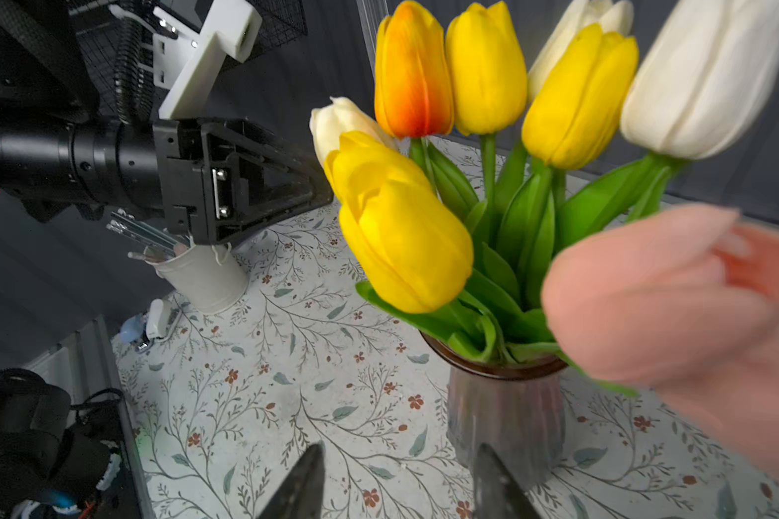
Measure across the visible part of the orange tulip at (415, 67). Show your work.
Actual size ≈ 2.9 cm
Edges: (375, 73), (446, 64)
Apparent size = √((446 - 375)² + (73 - 64)²) = 72 px
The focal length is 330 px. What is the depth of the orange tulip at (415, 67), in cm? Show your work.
Distance = focal length × actual size / apparent size = 330 × 2.9 / 72 = 13.3 cm
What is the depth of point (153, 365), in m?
0.497
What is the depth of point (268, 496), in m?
0.344
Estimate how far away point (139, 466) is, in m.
0.399
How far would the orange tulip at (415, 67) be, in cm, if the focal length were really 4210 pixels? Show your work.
Distance = focal length × actual size / apparent size = 4210 × 2.9 / 72 = 169.6 cm
